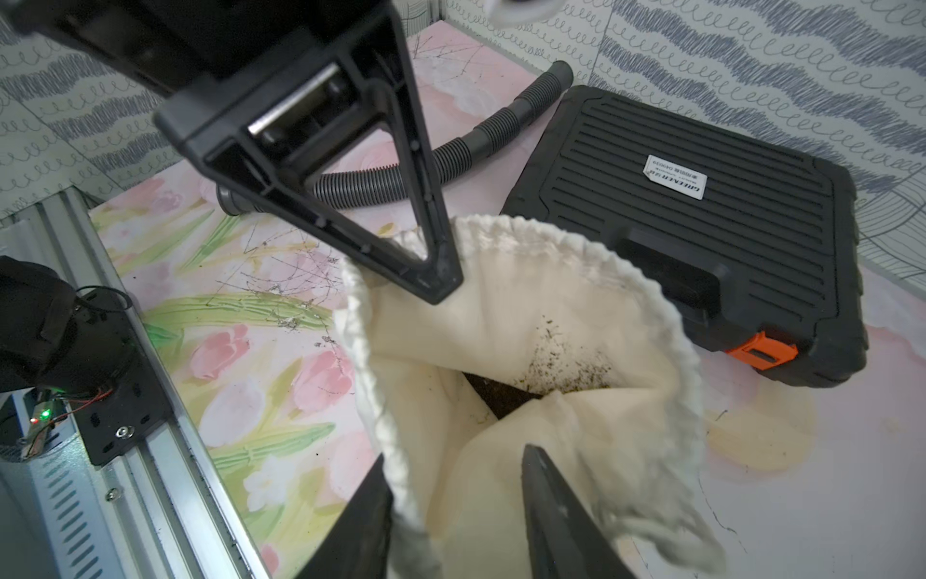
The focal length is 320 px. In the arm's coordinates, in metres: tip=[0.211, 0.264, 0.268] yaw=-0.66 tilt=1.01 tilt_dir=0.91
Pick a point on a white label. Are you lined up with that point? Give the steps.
White label: pixel (667, 173)
Where the gripper would land if it went straight down: (455, 485)
Offset right in the image ≈ 0.249 m
Offset up in the image ≈ 0.305 m
Image right, in the arm's axes = (cos(yaw), sin(yaw)) = (cos(-0.66), sin(-0.66)) = (0.790, -0.613)
Image up, in the arm's axes = (-sin(yaw), cos(yaw)) = (0.613, 0.790)
Move = offset right × image right + offset up × image up = 0.249 × (0.790, -0.613) + 0.305 × (0.613, 0.790) = (0.384, 0.088) m
New position = tip + move = (0.211, 0.264) + (0.384, 0.088) = (0.595, 0.352) m
Distance to move = √(0.384² + 0.088²) = 0.394 m
Lined up (within 0.02 m)? 0.394 ≥ 0.02, so no
